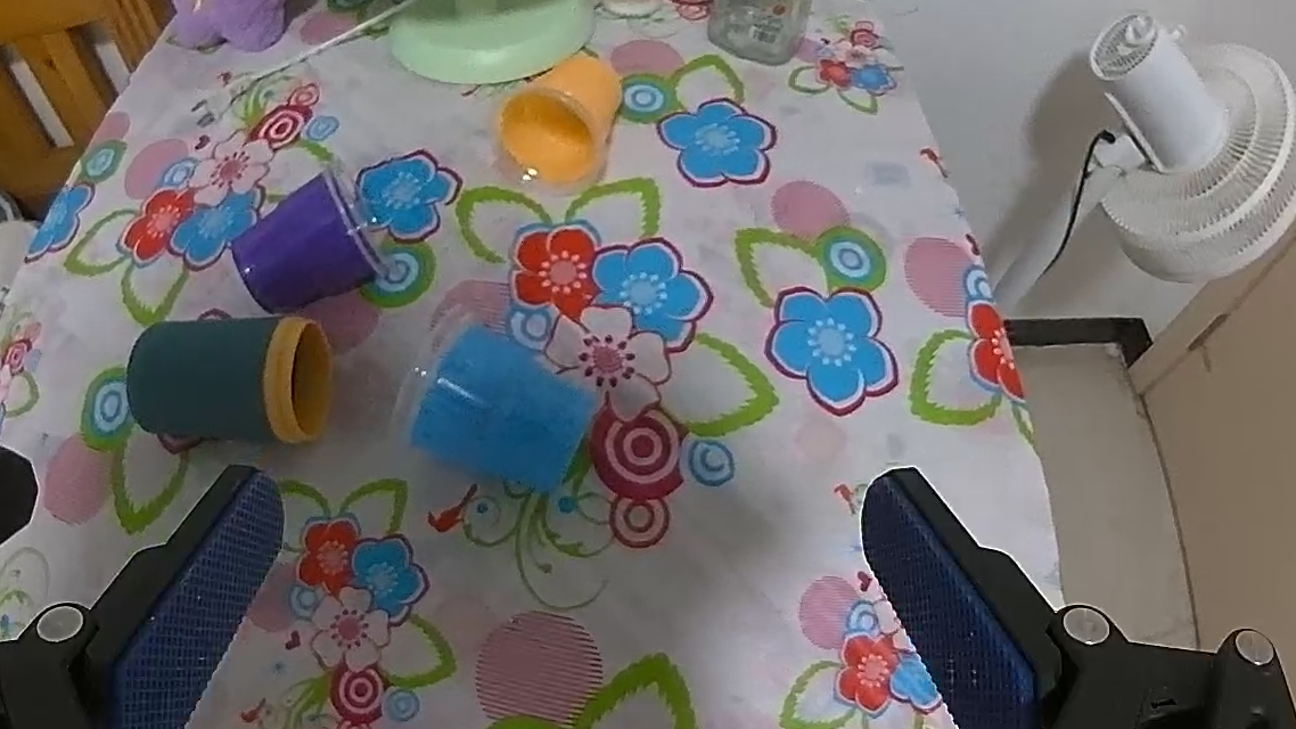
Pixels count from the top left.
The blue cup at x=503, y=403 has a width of 7.6 centimetres.
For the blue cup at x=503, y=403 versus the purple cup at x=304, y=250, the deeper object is the purple cup.
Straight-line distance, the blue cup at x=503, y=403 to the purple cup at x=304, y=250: 15.1 centimetres.
